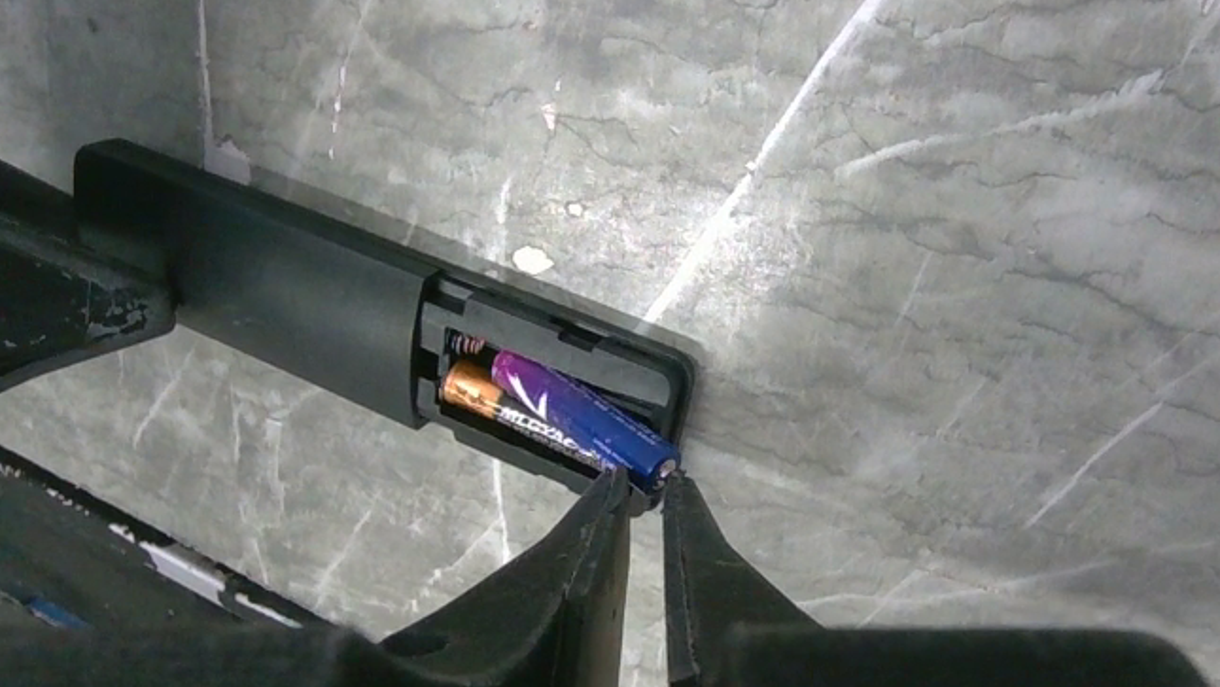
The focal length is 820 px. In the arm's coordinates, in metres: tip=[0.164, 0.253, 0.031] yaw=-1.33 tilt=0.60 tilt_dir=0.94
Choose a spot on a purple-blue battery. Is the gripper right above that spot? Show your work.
Purple-blue battery: pixel (553, 394)
Where the gripper would land: (691, 437)
Offset right in the picture ≈ -0.023 m
Offset up in the picture ≈ 0.012 m
Picture right, in the arm's axes = (cos(yaw), sin(yaw)) = (cos(-1.33), sin(-1.33)) = (0.238, -0.971)
Picture up, in the arm's axes = (-sin(yaw), cos(yaw)) = (0.971, 0.238)
Move = offset right × picture right + offset up × picture up = -0.023 × (0.238, -0.971) + 0.012 × (0.971, 0.238) = (0.006, 0.025) m
New position = tip + move = (0.164, 0.253) + (0.006, 0.025) = (0.170, 0.278) m
Distance to move = √(0.006² + 0.025²) = 0.026 m
Lined up (within 0.02 m)? 0.026 ≥ 0.02, so no
